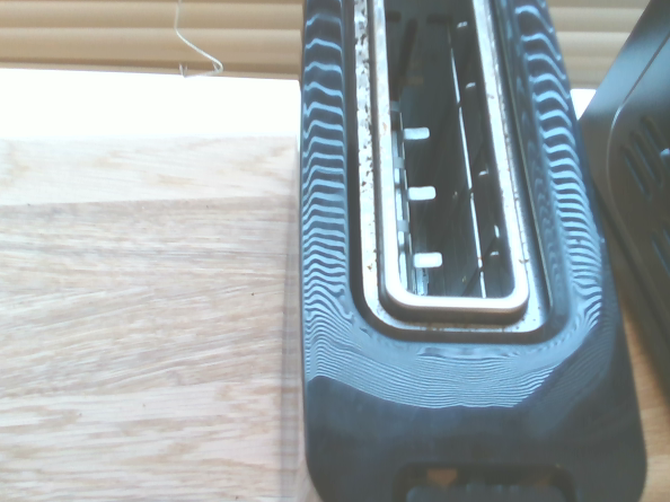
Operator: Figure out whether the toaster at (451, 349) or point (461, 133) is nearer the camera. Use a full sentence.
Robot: Point (461, 133) and the toaster at (451, 349) differ in depth, and the closer of them is the toaster at (451, 349).
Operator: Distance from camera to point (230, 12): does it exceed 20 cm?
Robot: Yes
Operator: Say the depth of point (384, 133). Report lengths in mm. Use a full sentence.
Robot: Seen from the camera, point (384, 133) lies at a depth of 195 mm.
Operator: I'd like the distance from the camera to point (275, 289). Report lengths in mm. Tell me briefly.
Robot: Point (275, 289) sits 328 mm from the camera.
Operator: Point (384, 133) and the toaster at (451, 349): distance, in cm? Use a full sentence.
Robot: The actual distance between point (384, 133) and the toaster at (451, 349) is close to 6.6 cm.
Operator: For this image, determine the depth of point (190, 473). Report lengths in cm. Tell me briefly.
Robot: Point (190, 473) appears at a camera distance of 28.4 cm.
